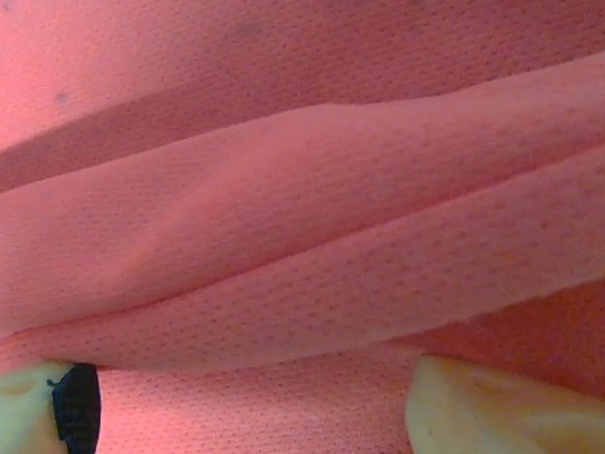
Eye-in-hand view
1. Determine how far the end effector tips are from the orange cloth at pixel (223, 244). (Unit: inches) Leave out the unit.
0.9
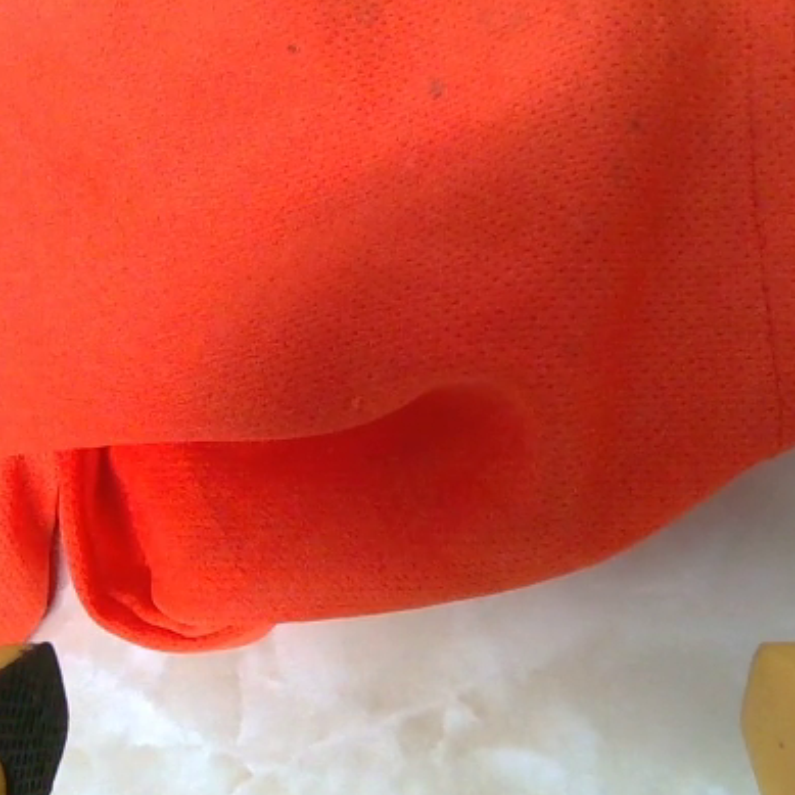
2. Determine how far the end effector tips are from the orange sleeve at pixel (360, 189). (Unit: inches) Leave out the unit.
2.4
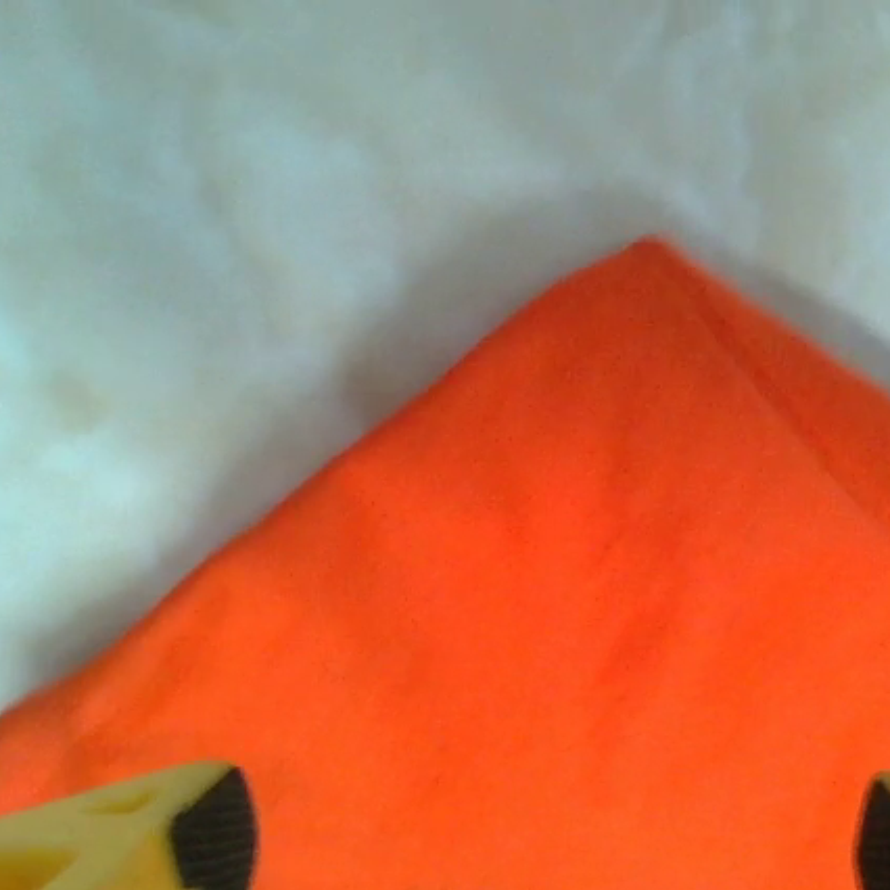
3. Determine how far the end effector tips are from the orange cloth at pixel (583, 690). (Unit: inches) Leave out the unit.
3.0
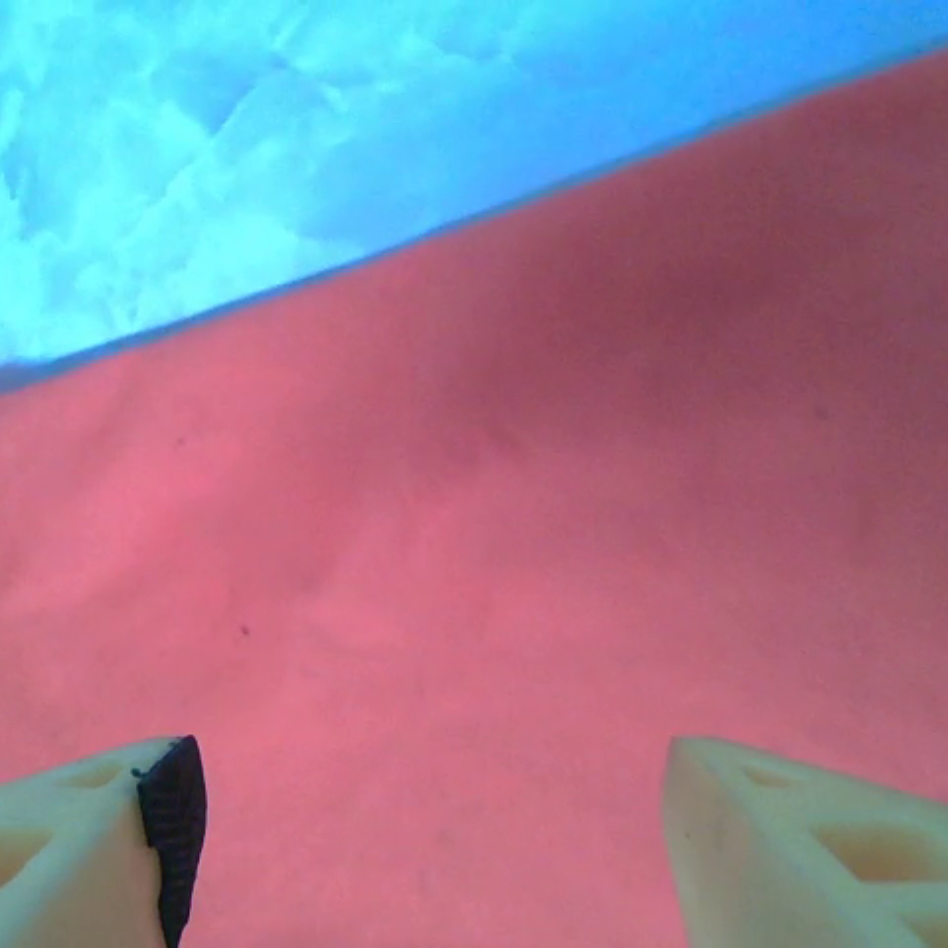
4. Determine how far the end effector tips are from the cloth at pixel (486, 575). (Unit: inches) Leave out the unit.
3.7
